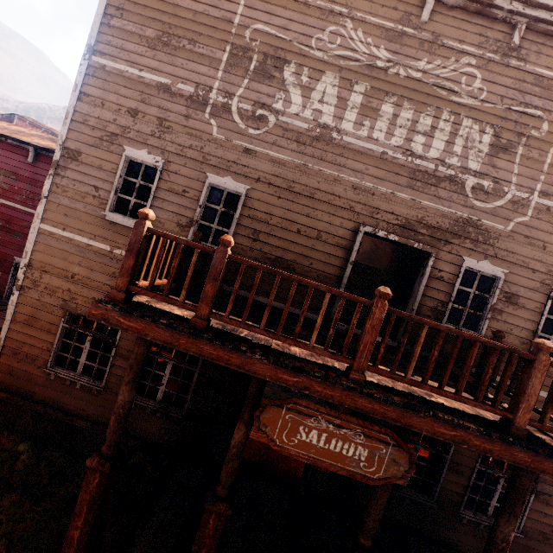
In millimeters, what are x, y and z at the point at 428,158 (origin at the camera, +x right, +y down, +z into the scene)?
(3359, -2613, 6125)

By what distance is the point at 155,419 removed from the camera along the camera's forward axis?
6.46 metres

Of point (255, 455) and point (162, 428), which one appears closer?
point (162, 428)

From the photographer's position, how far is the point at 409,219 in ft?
20.2

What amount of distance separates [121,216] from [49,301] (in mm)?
2629

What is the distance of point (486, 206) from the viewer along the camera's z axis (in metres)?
6.10

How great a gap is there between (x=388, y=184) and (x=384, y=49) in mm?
2962

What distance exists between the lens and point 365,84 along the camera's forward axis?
6.12 meters

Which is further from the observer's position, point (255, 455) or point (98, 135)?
point (255, 455)

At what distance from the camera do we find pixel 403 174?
613cm

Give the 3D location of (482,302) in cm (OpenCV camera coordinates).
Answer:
(843, 108, 1130)

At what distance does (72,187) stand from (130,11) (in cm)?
420

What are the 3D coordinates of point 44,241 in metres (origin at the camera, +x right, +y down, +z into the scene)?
(-5.40, -0.82, 6.44)

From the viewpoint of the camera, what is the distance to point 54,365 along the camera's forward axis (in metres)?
6.57

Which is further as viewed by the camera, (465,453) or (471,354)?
(465,453)

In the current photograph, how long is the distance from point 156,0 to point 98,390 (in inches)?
356

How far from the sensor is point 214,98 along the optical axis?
622cm

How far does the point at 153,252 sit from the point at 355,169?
15.4 feet

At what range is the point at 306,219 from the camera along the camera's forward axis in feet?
20.5

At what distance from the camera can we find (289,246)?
6.26 m

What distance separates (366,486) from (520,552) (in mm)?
3735
